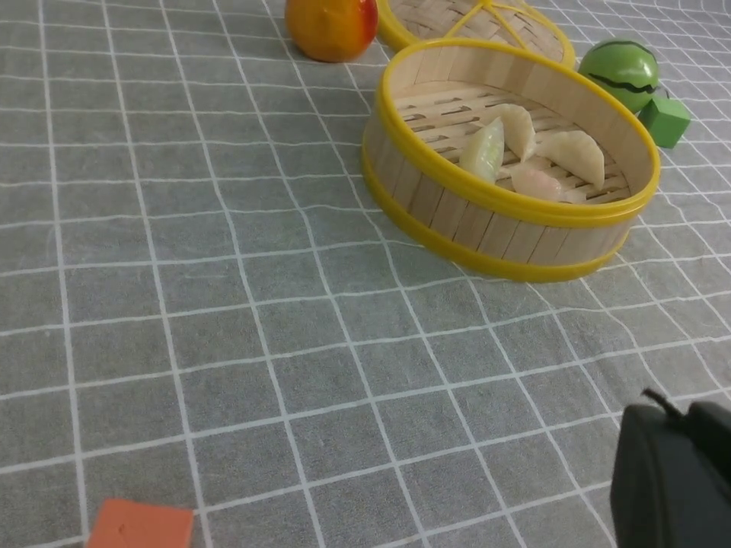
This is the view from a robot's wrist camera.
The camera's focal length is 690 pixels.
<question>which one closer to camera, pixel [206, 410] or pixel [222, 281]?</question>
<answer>pixel [206, 410]</answer>
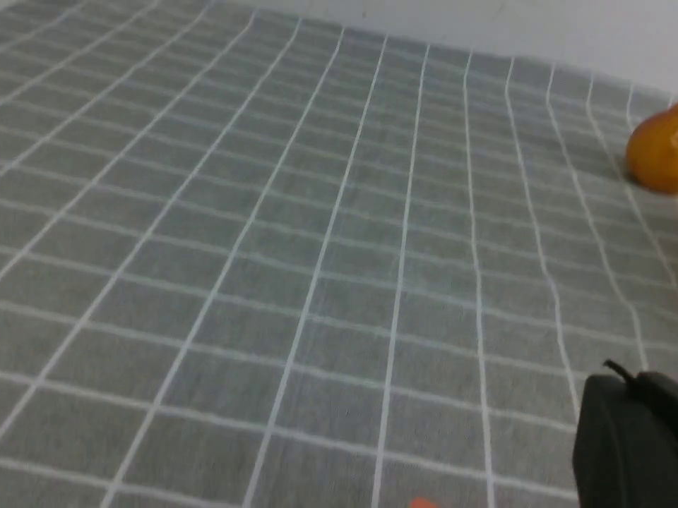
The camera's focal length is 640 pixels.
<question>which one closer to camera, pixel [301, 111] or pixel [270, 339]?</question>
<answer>pixel [270, 339]</answer>
